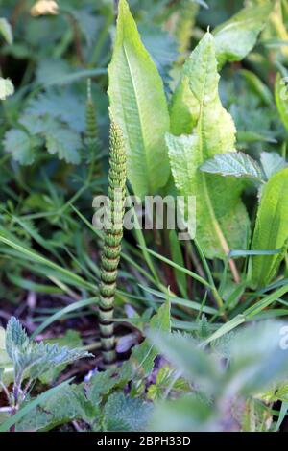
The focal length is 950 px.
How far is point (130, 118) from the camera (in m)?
1.022
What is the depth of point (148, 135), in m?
1.028
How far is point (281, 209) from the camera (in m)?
0.983
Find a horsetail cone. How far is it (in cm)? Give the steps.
Location: (112, 243)
Endpoints: (105, 364), (116, 124)
Size in the image = √((116 − 105)² + (364 − 124)²) = 240 px
Physical size ≈ 24.0 cm
Distance from the camera = focal length × physical size / size in the image = 950 × 24.0 / 240 = 95.0 cm
